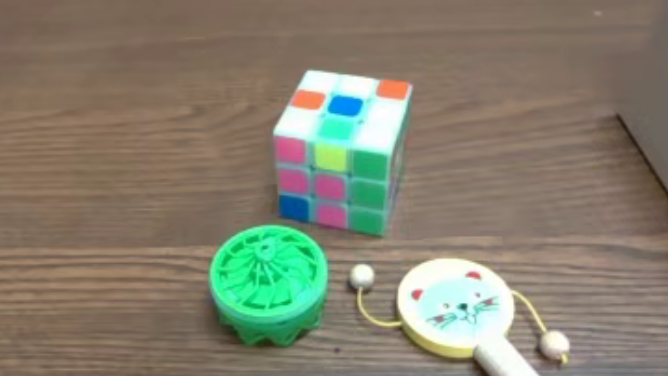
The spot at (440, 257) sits 0.298 meters from the camera.
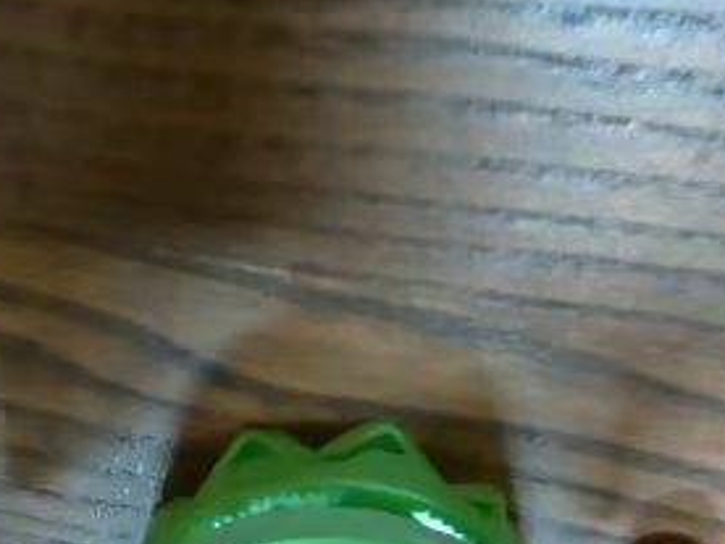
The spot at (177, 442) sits 0.104 meters from the camera.
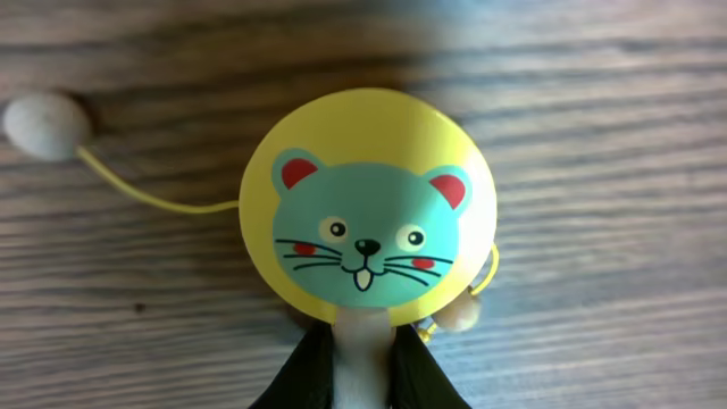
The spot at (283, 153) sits 0.071 meters from the camera.
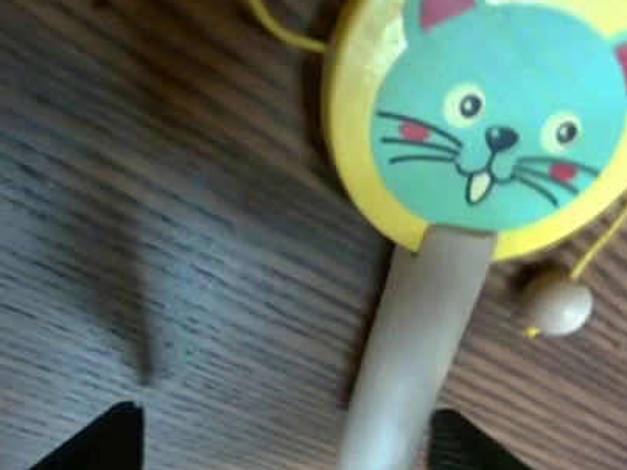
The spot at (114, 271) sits 0.087 meters from the camera.
